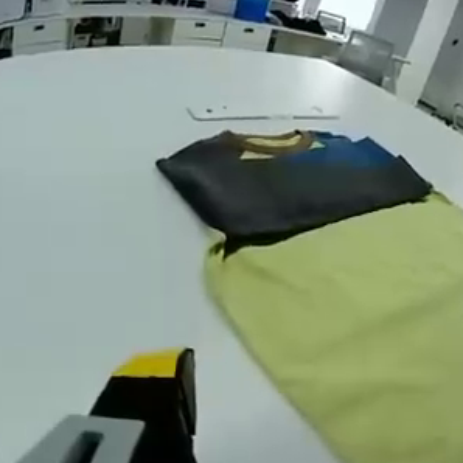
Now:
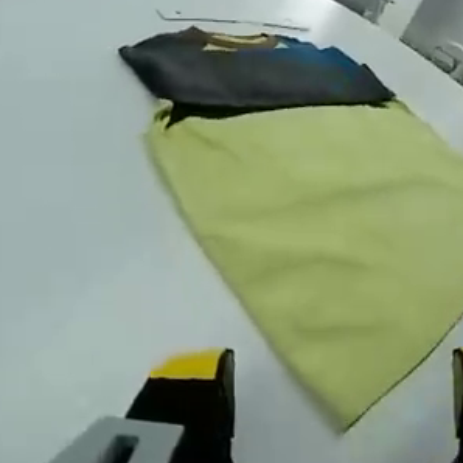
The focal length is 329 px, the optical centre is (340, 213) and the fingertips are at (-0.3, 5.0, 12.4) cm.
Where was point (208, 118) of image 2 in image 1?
[261, 246]
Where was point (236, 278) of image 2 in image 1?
[315, 416]
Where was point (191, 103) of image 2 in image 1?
[244, 234]
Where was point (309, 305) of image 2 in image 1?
[379, 433]
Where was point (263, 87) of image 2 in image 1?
[308, 202]
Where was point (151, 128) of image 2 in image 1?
[206, 261]
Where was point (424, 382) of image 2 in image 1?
out of view
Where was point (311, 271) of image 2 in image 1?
[380, 400]
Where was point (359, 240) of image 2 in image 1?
[419, 360]
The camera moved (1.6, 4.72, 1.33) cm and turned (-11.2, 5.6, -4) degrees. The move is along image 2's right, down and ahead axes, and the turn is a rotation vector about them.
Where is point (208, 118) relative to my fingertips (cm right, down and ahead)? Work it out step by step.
Same point in image 1: (261, 246)
Lens distortion: too large to triangulate
Depth ≈ 24.2 cm
Right of the camera ≈ -10.6 cm
Down from the camera ≈ -7.6 cm
From the fingertips = (right, down, depth) − fingertips = (-10.6, -7.6, 24.2) − (-0.3, 5.0, 12.4) = (-10.3, -12.6, 11.8) cm
Between the fingers? no
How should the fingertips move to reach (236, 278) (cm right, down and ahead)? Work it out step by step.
Same point in image 1: (315, 416)
Lens distortion: too large to triangulate
Depth ≈ 16.5 cm
Right of the camera ≈ -5.5 cm
Down from the camera ≈ 3.5 cm
From the fingertips = (right, down, depth) − fingertips = (-5.5, 3.5, 16.5) − (-0.3, 5.0, 12.4) = (-5.2, -1.5, 4.1) cm
Between the fingers? no
